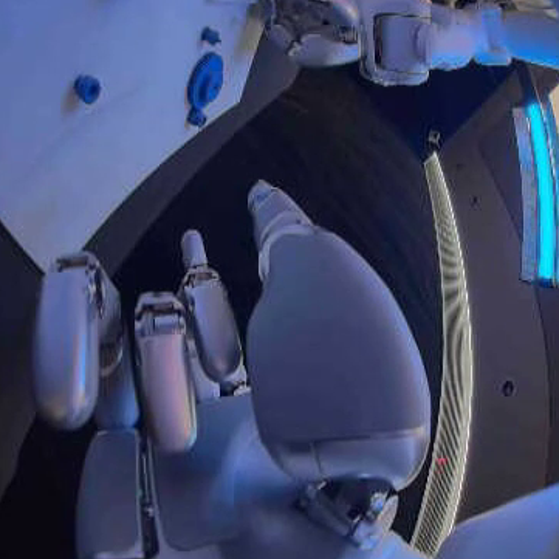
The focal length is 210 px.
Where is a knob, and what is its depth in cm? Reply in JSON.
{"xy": [205, 78], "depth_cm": 20.3}
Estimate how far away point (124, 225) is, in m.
0.257
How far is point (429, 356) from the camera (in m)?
0.986
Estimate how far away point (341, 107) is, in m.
1.591
